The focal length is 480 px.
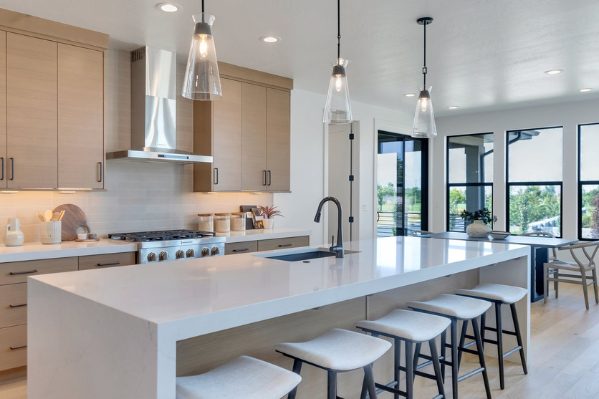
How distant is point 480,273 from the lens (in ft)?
12.2

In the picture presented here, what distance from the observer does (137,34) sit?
3725mm

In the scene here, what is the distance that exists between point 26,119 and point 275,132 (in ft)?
8.21

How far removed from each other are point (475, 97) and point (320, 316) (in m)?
4.88

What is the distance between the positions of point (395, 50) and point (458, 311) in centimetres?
244

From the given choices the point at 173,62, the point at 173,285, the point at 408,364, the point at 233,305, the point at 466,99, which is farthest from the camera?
the point at 466,99

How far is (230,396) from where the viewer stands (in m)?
1.49

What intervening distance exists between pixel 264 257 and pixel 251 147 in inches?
96.0

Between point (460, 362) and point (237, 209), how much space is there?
271cm

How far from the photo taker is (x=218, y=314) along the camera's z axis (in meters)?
1.44

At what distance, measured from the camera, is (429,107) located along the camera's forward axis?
3.18m

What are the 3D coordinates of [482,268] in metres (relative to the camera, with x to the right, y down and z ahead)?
(1.39, 0.53, 3.70)

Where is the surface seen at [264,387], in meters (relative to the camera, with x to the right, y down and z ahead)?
(-0.12, 0.61, 1.57)

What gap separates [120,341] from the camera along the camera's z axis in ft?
4.63

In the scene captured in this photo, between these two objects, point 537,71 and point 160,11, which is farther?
point 537,71

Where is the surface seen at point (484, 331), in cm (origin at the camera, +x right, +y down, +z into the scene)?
(135, 96, 356)

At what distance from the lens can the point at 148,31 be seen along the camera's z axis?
144 inches

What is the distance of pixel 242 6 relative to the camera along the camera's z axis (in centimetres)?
316

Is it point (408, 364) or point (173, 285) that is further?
point (408, 364)

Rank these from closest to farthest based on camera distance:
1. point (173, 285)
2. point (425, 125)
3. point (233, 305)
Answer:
1. point (233, 305)
2. point (173, 285)
3. point (425, 125)

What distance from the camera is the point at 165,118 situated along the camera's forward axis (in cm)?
420

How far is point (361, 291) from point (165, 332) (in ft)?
3.01

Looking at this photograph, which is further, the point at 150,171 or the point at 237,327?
the point at 150,171
